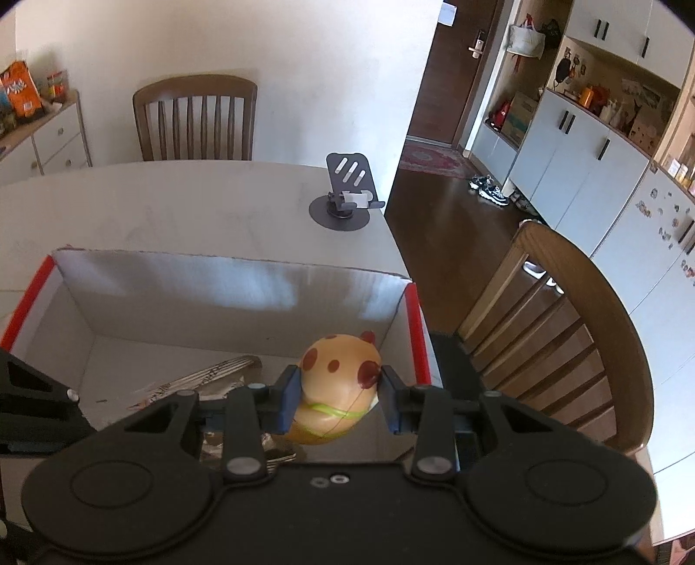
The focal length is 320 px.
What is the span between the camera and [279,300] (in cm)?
22.3

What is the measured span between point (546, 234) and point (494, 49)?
253.9 cm

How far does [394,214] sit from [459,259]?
0.450m

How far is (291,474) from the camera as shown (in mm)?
54

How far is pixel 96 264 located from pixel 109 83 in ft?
3.729

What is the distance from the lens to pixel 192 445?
7.0 centimetres

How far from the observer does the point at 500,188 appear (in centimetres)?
220.3

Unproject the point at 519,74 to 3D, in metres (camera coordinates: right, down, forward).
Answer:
(1.458, -1.801, 1.862)

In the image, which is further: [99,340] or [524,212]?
[524,212]

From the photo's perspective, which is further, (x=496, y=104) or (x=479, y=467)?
(x=496, y=104)

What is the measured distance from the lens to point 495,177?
7.453 feet

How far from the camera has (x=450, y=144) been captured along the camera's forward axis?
2.696m

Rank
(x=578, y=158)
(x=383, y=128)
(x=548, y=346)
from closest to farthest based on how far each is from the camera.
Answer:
(x=548, y=346)
(x=383, y=128)
(x=578, y=158)

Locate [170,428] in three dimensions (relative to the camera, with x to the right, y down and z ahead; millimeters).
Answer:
(-41, 32, 67)

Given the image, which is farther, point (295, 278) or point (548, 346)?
point (548, 346)

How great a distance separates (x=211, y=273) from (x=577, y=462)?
210 mm

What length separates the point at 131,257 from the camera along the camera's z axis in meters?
0.187

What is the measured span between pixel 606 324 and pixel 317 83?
3.482 feet

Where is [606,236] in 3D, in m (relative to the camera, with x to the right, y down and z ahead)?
(1.431, -0.328, 1.279)

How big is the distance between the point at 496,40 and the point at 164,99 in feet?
8.404

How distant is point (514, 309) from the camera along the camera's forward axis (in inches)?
23.08

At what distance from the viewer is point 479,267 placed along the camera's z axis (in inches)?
64.54

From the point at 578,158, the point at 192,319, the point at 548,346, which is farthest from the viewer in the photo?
the point at 578,158
